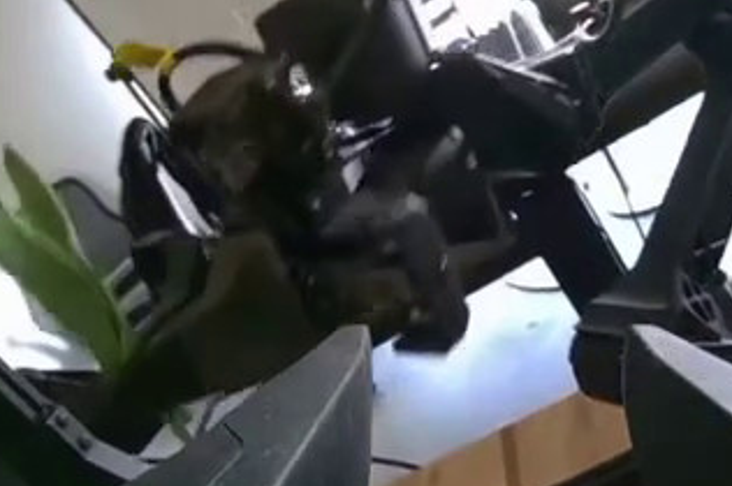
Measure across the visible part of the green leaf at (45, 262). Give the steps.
Real size ≈ 1.8 cm
Edges: (22, 286), (61, 247)
Size in the image = √((61 - 22)² + (286 - 247)²) = 55 px
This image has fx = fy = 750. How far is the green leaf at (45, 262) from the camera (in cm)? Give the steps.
Distance = focal length × real size / size in the image = 750 × 1.8 / 55 = 24.5 cm
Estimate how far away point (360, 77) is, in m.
0.334
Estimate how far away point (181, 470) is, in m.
0.064
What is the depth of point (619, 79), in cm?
45.0
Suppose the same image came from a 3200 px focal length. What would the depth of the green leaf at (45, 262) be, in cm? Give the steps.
Distance = focal length × real size / size in the image = 3200 × 1.8 / 55 = 104.7 cm
